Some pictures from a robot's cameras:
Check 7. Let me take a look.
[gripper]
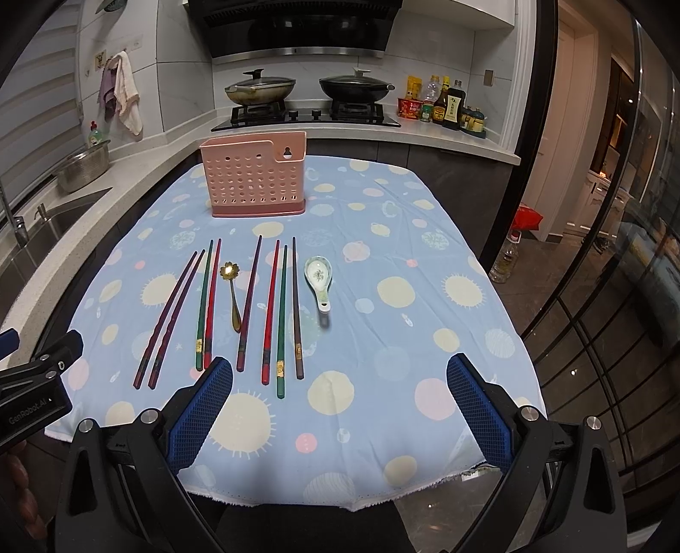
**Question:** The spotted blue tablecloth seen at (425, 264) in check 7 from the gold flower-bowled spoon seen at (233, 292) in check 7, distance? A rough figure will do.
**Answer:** approximately 28 centimetres

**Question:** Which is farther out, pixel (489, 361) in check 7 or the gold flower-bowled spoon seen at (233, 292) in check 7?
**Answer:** the gold flower-bowled spoon seen at (233, 292) in check 7

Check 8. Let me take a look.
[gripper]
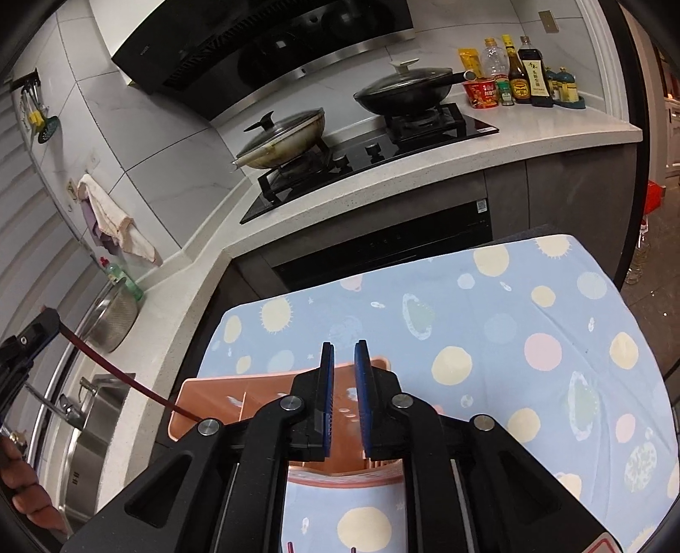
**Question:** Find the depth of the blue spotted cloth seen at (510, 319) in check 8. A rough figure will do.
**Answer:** approximately 26 centimetres

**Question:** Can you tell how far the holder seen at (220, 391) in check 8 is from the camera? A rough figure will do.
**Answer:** approximately 20 centimetres

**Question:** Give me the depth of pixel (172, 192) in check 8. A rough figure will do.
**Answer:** approximately 69 centimetres

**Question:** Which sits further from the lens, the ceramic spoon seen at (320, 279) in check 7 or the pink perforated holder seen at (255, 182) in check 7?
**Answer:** the pink perforated holder

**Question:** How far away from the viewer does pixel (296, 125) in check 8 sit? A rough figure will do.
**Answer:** approximately 67 centimetres

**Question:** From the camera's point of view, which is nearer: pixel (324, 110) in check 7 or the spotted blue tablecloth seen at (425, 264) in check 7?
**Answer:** the spotted blue tablecloth seen at (425, 264) in check 7

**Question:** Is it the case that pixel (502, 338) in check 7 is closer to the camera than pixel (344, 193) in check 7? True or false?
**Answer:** true

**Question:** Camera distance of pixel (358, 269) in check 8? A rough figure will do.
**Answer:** approximately 71 centimetres

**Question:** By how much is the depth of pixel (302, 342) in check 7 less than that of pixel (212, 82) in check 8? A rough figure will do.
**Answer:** 42 centimetres

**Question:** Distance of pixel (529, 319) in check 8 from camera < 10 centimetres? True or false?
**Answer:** false

